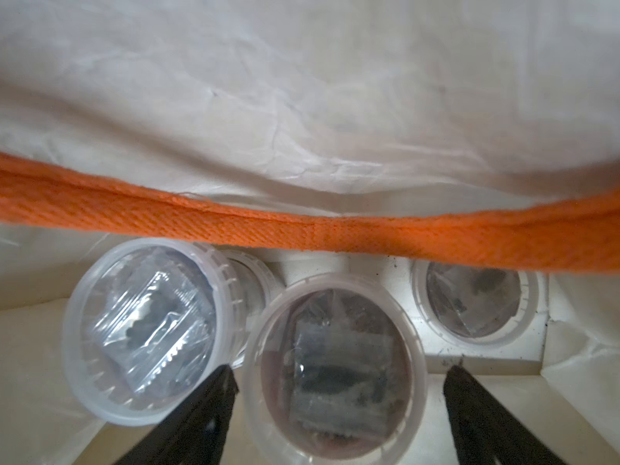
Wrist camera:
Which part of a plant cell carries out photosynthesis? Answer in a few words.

The chloroplast

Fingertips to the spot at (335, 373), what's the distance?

0.3 cm

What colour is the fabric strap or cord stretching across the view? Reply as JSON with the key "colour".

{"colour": "orange"}

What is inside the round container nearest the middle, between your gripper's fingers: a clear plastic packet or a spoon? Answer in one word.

Packet

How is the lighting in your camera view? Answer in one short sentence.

The lighting is soft and fairly dim, with some bright reflections on the shiny plastic.

